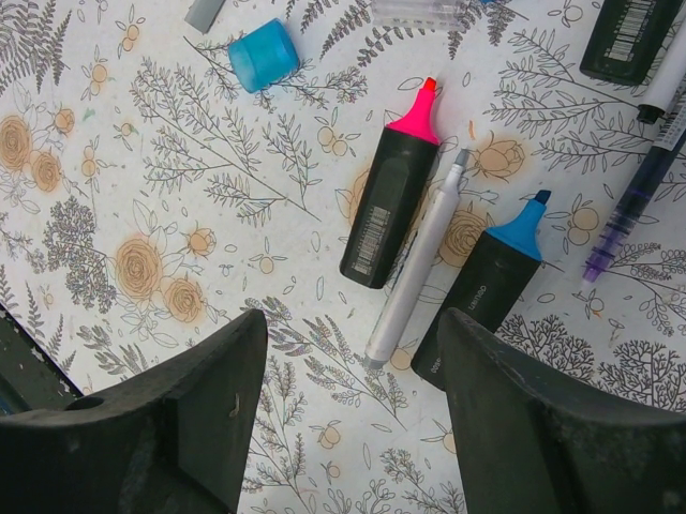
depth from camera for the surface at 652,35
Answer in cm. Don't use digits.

Seventeen centimetres.

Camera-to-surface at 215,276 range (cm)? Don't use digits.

Twenty-seven centimetres.

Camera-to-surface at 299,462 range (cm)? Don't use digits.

Twenty-six centimetres.

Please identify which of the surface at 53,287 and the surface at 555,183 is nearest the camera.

The surface at 555,183.

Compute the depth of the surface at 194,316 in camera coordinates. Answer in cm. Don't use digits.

Twenty-eight centimetres.

